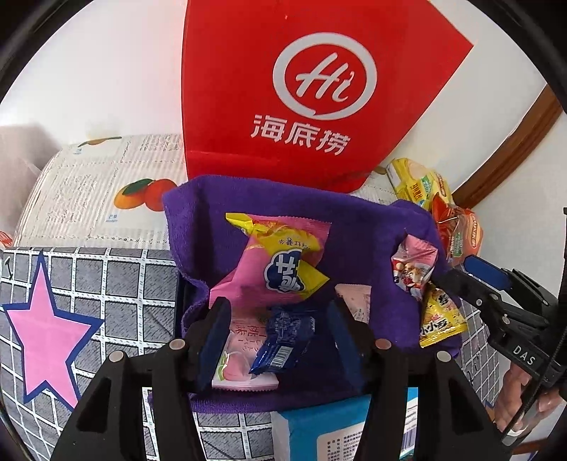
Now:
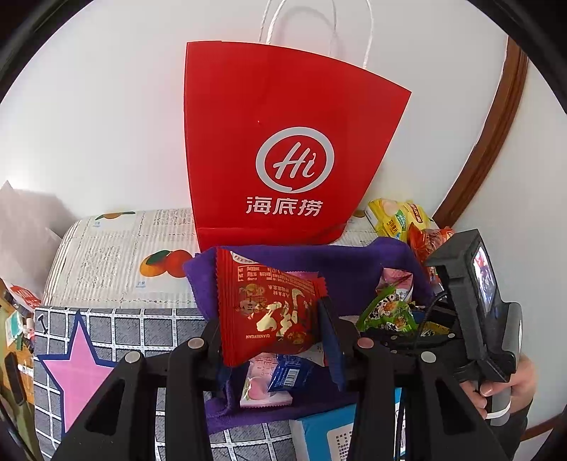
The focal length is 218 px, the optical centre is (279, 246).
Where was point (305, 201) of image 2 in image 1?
[328, 133]
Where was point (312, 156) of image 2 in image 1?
[349, 75]
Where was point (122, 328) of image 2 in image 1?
[83, 271]
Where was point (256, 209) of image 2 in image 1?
[264, 133]
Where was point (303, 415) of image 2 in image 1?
[290, 408]
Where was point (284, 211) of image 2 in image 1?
[300, 141]
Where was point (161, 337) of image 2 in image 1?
[124, 284]
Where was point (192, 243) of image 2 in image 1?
[180, 172]
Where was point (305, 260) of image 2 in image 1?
[316, 207]
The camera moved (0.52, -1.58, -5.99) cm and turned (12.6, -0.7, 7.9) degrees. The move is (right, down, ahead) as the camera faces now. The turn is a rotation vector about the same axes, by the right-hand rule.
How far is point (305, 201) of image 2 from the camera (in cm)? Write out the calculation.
Match in image 1: (328, 133)
Lens distortion: too large to triangulate
Depth by eye ≈ 26.1 cm
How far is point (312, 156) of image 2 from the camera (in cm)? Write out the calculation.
Match in image 1: (349, 75)
Lens distortion: too large to triangulate
Depth by eye ≈ 21.0 cm
